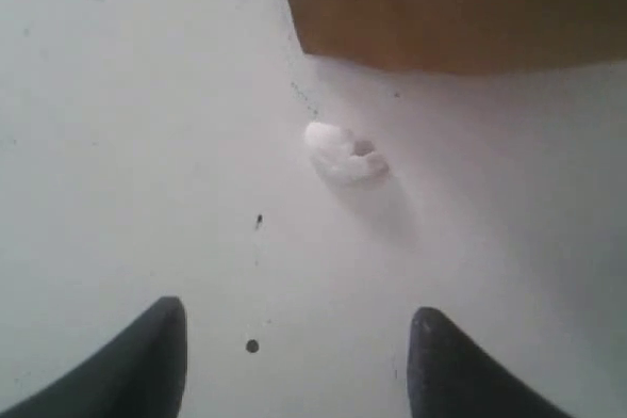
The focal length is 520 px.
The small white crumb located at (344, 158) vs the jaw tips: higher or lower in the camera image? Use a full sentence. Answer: In the camera image, the small white crumb located at (344, 158) appears higher than the jaw tips.
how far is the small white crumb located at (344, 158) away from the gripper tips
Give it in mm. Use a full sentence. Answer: The separation between the fingertips and the small white crumb located at (344, 158) measures 77 mm.
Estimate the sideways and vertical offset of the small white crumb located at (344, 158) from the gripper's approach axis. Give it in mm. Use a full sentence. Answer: Aligning the claw with the small white crumb located at (344, 158) in the gripper's frame takes 16 mm right and 23 mm up.
